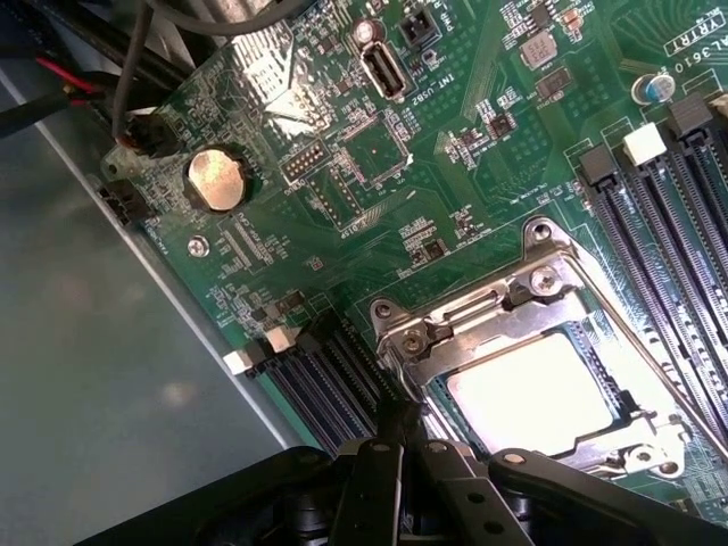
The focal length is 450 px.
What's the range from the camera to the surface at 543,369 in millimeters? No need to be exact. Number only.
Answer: 141
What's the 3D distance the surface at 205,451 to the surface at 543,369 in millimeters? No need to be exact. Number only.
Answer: 114
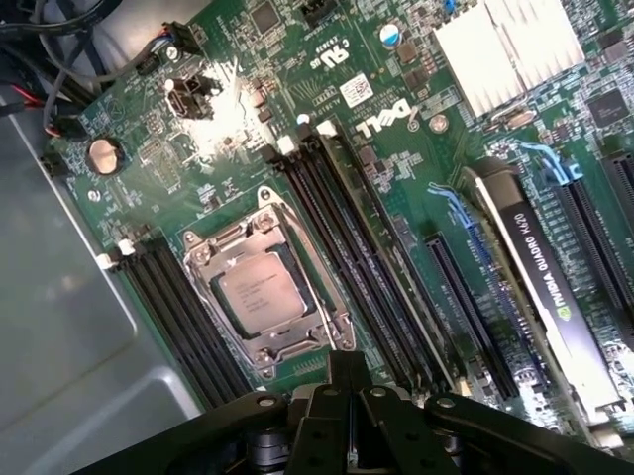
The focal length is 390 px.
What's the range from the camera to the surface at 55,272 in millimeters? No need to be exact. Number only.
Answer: 221
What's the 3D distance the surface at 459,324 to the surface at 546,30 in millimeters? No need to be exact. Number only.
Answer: 136
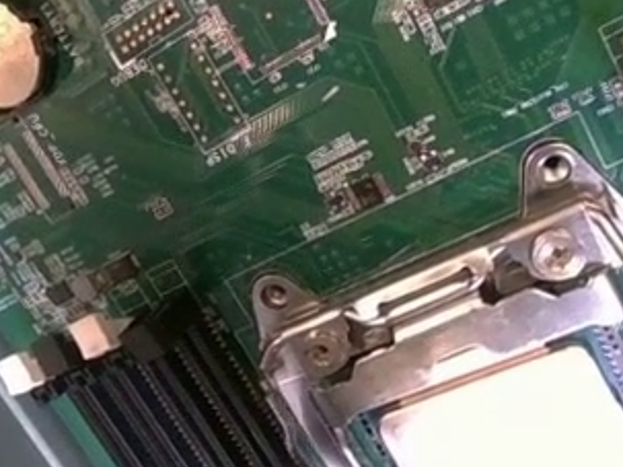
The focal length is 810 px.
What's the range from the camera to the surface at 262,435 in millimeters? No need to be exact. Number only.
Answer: 169
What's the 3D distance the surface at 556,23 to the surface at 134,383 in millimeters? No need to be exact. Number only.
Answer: 106
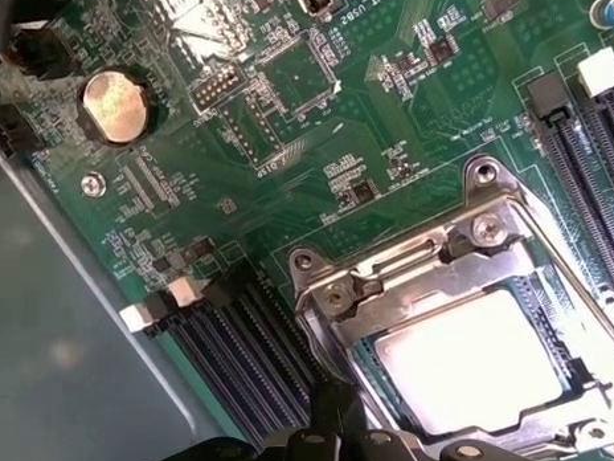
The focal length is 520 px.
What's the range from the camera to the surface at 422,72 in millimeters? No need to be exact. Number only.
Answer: 131
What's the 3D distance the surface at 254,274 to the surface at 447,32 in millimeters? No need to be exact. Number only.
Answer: 87
